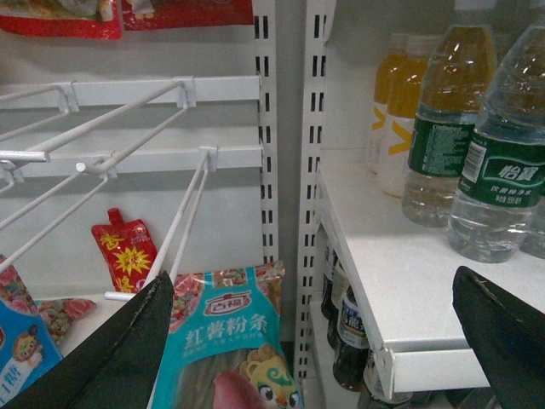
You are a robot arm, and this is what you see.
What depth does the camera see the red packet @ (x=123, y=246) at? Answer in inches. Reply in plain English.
The camera's distance to the red packet @ (x=123, y=246) comes out to 22.1 inches.

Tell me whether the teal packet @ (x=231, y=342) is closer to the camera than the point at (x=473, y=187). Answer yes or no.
No.

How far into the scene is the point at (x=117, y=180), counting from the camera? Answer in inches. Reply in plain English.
From the viewpoint of this photo, the point at (x=117, y=180) is 20.2 inches away.

